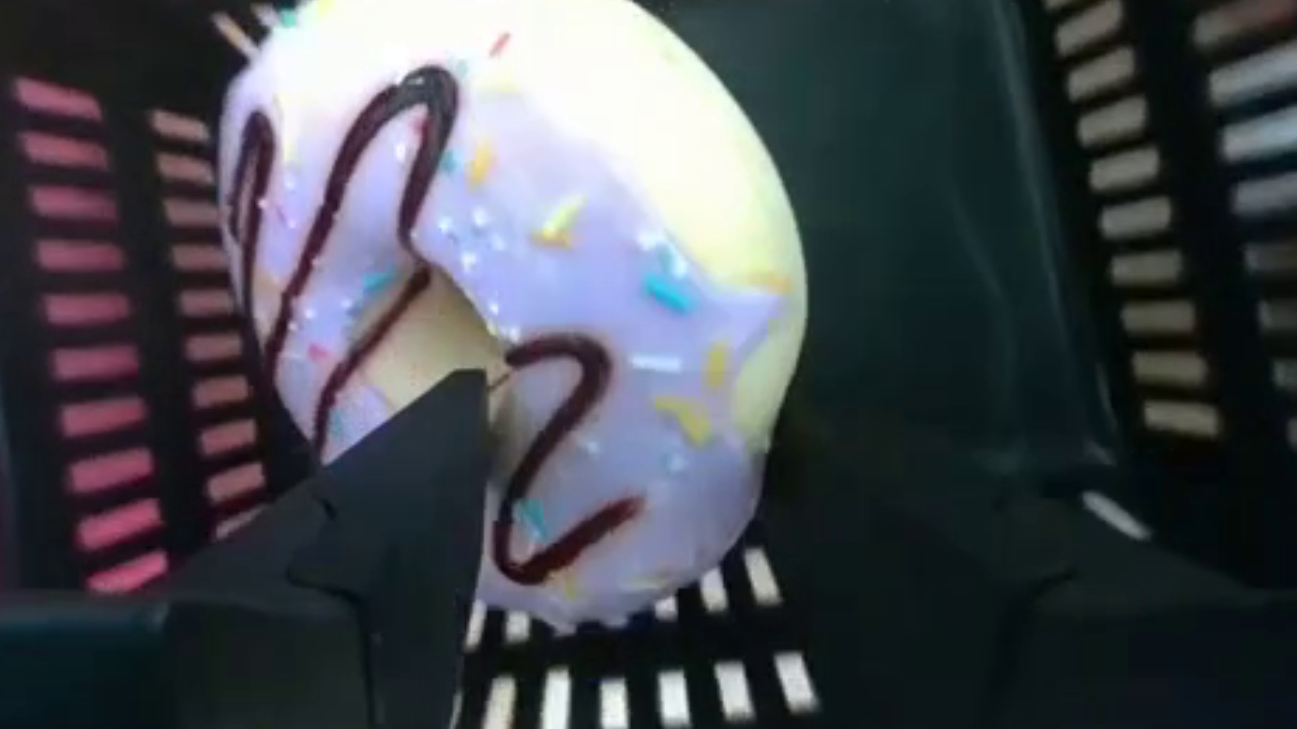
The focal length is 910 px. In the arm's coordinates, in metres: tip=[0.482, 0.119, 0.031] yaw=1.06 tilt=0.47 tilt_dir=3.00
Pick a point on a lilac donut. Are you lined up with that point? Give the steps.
Lilac donut: pixel (502, 254)
Where the gripper would land: (632, 406)
Offset right in the picture ~ -0.012 m
Offset up in the picture ~ 0.016 m
Picture right, in the arm's axes = (cos(yaw), sin(yaw)) = (cos(1.06), sin(1.06)) = (0.489, 0.872)
Picture up, in the arm's axes = (-sin(yaw), cos(yaw)) = (-0.872, 0.489)
Move = offset right * picture right + offset up * picture up = -0.012 * (0.489, 0.872) + 0.016 * (-0.872, 0.489) = (-0.020, -0.003) m
Goal = tip + move = (0.482, 0.119) + (-0.020, -0.003) = (0.462, 0.116) m
Distance to move = sqrt((-0.020)**2 + (-0.003)**2) = 0.02022 m
Lined up (within 0.02 m)? 0.02022 >= 0.02, so no
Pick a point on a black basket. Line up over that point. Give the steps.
Black basket: pixel (1219, 156)
Where the gripper would land: (632, 406)
Offset right in the picture ~ 0.072 m
Offset up in the picture ~ 0.030 m
Picture right, in the arm's axes = (cos(yaw), sin(yaw)) = (cos(1.06), sin(1.06)) = (0.489, 0.872)
Picture up, in the arm's axes = (-sin(yaw), cos(yaw)) = (-0.872, 0.489)
Move = offset right * picture right + offset up * picture up = 0.072 * (0.489, 0.872) + 0.030 * (-0.872, 0.489) = (0.009, 0.077) m
Goal = tip + move = (0.482, 0.119) + (0.009, 0.077) = (0.491, 0.196) m
Distance to move = sqrt(0.009**2 + 0.077**2) = 0.078 m
Lined up already (within 0.02 m)? 0.078 >= 0.02, so no
